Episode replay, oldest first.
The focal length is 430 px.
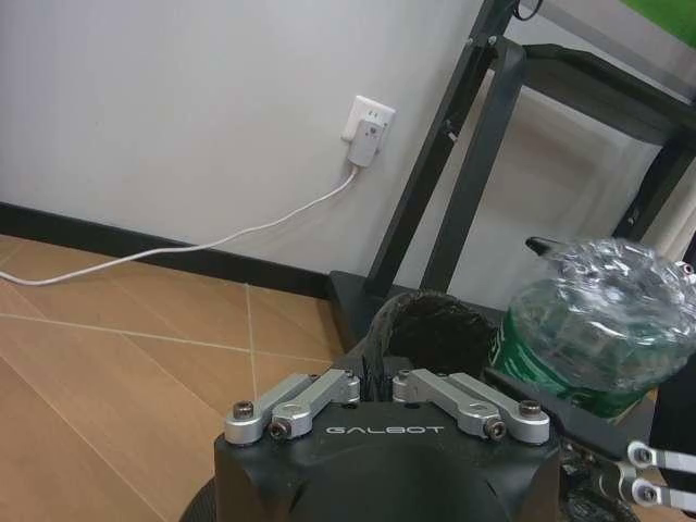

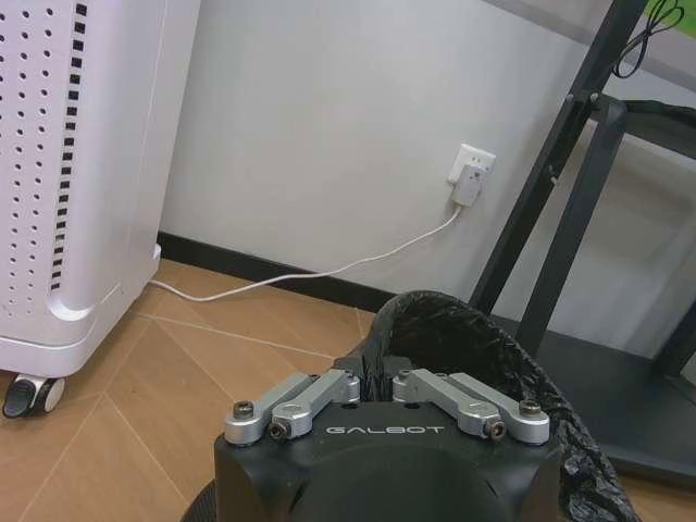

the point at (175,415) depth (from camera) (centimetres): 54.8
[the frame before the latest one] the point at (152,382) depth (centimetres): 56.7
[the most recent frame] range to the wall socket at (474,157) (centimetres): 89.8
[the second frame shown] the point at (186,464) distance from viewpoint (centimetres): 49.0
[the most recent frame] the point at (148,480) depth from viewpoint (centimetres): 45.9
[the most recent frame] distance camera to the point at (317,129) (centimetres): 85.3
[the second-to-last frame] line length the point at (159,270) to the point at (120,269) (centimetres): 6.9
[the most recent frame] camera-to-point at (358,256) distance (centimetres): 97.0
